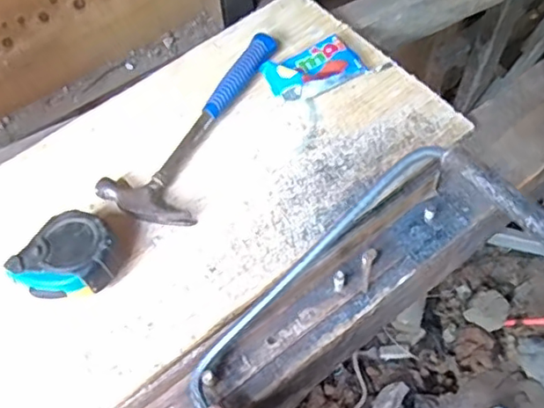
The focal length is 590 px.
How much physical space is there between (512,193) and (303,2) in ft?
1.451

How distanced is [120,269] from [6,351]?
12.1 centimetres

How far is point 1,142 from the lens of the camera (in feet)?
2.661

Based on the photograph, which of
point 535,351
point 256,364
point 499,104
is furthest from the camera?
point 535,351

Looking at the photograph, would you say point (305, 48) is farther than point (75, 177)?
Yes

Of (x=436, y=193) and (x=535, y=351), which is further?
(x=535, y=351)

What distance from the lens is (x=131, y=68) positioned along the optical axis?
882 mm

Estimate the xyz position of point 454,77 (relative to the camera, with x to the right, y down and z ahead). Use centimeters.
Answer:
(52.3, -36.1, 166.7)

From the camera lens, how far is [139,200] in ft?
1.975

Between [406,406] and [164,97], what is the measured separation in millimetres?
942

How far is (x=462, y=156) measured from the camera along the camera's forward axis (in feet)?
1.547

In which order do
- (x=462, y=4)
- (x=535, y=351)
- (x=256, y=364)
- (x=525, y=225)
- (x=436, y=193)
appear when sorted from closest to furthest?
(x=525, y=225), (x=256, y=364), (x=436, y=193), (x=462, y=4), (x=535, y=351)

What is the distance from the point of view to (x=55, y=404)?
1.705 ft

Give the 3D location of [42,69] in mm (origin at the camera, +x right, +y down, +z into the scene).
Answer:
(-309, -181, 832)

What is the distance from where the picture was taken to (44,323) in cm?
56.2

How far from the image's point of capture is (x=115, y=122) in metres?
0.684

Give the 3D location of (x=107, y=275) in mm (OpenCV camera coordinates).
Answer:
(-147, 65, 543)

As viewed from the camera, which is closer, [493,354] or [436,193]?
[436,193]

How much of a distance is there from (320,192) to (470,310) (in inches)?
34.98

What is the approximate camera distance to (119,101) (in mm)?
703

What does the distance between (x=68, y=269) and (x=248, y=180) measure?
196 millimetres

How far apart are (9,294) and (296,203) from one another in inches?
11.38

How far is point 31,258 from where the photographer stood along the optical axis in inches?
21.35
